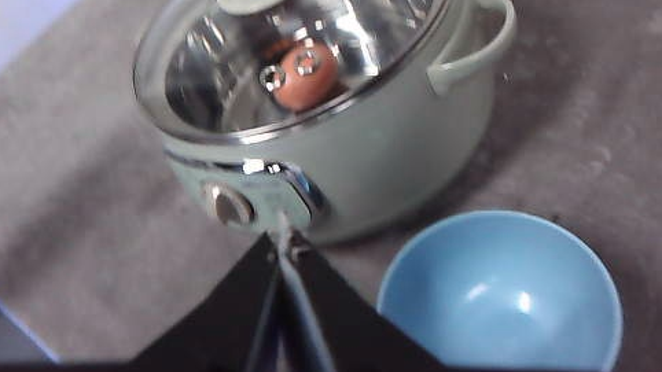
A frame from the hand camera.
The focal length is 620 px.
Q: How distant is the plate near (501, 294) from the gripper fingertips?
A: 27.1 cm
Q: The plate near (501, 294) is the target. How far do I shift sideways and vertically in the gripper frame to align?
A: 12.8 cm to the right and 15.0 cm down
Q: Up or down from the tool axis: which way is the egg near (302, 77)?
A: down
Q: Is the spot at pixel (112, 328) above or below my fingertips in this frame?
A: below
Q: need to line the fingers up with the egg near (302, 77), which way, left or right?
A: right
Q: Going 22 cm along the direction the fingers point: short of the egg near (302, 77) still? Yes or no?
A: yes
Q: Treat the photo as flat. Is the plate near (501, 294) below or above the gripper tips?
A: below
